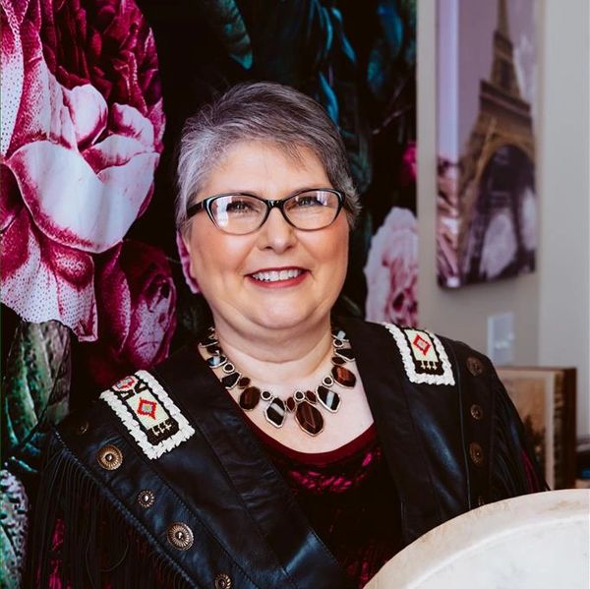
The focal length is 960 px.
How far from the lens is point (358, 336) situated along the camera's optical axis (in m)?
1.47

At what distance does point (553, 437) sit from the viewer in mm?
2045

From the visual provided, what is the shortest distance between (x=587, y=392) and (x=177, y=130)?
2072 millimetres

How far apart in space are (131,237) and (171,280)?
0.12 metres

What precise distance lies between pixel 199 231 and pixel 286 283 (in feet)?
0.46

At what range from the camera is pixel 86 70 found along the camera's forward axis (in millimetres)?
1289

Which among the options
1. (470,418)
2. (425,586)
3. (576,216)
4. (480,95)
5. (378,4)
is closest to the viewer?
(425,586)

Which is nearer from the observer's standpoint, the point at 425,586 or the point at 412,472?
the point at 425,586

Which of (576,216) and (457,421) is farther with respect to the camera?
(576,216)

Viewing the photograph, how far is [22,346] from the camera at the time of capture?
119cm

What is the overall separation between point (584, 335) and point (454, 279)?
1.07 meters

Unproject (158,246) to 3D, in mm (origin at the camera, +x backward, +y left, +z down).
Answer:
(-1473, 208, -74)

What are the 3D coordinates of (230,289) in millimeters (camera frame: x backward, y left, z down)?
(-1323, 88, -7)

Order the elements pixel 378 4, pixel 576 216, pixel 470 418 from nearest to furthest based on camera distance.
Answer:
1. pixel 470 418
2. pixel 378 4
3. pixel 576 216

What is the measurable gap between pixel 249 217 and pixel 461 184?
1.06 meters

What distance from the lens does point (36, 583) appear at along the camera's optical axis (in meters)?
1.18

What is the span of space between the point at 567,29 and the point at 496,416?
1740mm

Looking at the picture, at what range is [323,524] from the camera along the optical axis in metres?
1.27

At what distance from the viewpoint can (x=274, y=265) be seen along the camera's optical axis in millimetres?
1312

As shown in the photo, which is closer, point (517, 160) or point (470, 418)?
point (470, 418)

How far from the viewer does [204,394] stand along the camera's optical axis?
1309 mm

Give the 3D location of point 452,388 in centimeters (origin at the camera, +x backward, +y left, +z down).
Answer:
(-145, -24, 14)

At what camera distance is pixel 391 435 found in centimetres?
136
